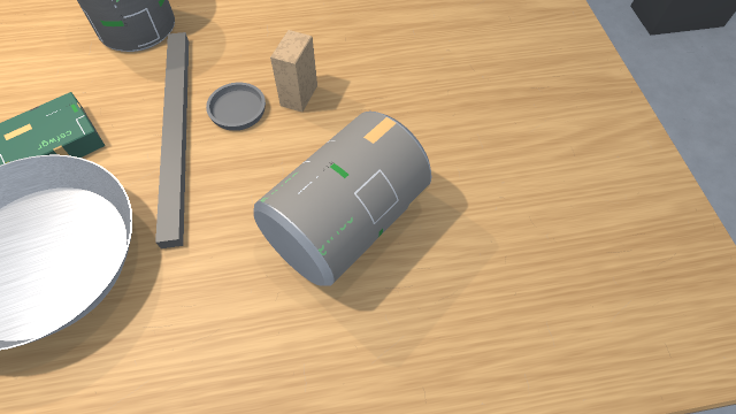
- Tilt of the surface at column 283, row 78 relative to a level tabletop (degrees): 90
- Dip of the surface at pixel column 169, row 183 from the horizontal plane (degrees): 0
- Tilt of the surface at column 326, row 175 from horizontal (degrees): 6
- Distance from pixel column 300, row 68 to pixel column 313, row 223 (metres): 0.16
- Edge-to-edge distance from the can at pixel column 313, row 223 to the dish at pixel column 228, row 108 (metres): 0.09
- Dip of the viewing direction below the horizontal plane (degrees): 60
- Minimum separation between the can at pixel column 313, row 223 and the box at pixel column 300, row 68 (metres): 0.07
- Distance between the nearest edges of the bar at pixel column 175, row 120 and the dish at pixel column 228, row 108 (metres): 0.02
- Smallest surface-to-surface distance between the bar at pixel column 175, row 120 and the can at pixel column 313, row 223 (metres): 0.06
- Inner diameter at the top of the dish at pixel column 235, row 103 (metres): 0.04
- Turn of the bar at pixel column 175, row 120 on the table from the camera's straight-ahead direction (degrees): 11
